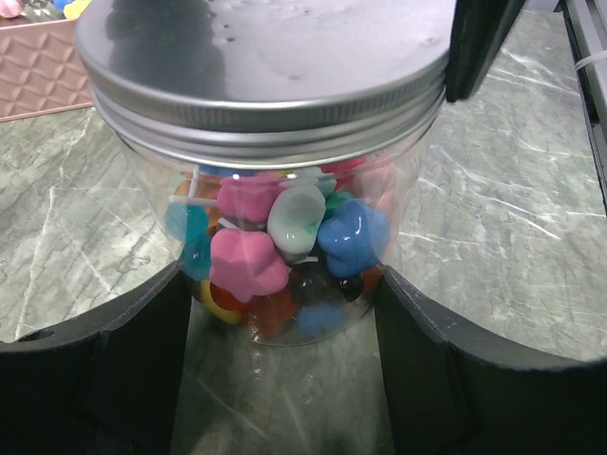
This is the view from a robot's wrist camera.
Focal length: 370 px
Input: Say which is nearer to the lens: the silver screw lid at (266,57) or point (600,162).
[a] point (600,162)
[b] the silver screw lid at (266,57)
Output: [b]
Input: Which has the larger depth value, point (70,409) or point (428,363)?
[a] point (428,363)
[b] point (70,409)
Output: [a]
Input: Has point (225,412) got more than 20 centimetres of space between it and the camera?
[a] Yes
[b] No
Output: [b]
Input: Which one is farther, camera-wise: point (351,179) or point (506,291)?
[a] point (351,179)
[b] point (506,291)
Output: [b]
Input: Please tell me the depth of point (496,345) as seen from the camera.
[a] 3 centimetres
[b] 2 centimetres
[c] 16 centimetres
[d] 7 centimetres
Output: [d]
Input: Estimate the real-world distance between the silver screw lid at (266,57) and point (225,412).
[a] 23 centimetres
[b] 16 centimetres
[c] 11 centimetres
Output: [c]
